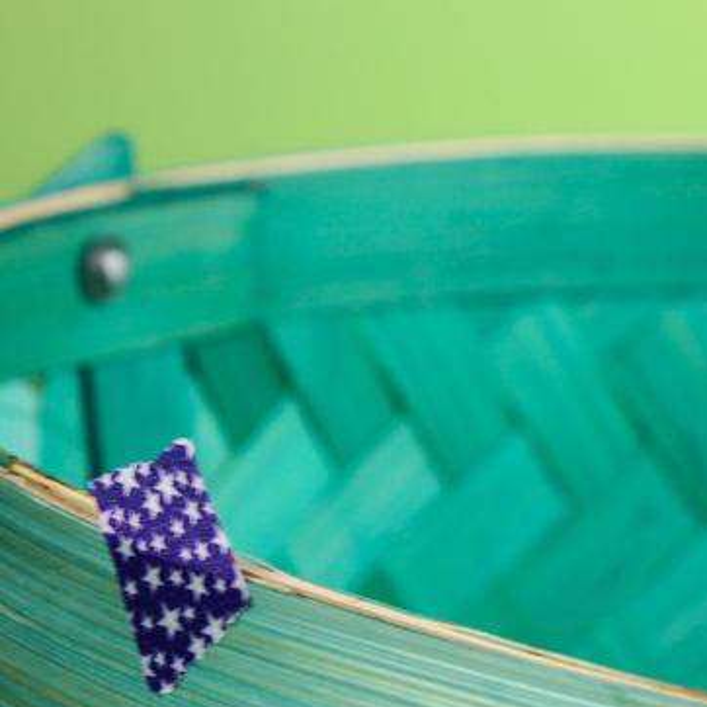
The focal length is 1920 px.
the depth at the purple star-print fabric tag at pixel <168, 561>?
Answer:
I'd say 170 mm.
